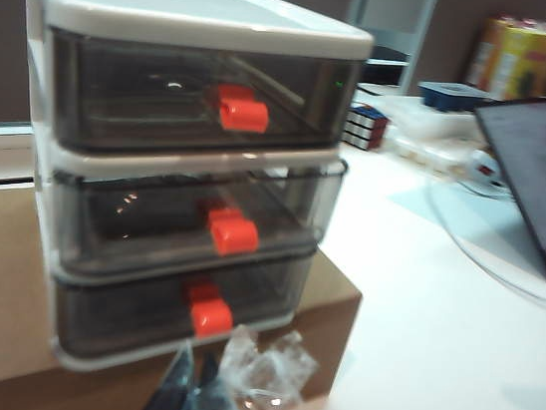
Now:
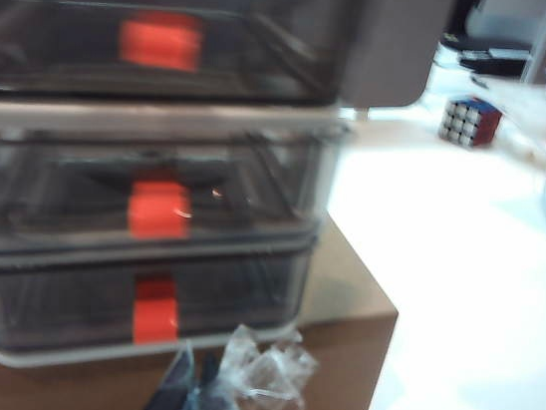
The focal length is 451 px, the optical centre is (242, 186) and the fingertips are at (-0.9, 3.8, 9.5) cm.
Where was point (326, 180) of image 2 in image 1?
[331, 202]
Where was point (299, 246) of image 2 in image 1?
[306, 252]
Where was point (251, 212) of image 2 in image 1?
[274, 228]
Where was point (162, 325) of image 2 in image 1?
[216, 320]
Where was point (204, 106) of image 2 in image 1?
[254, 151]
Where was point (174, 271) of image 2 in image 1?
[213, 278]
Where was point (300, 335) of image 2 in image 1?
[295, 320]
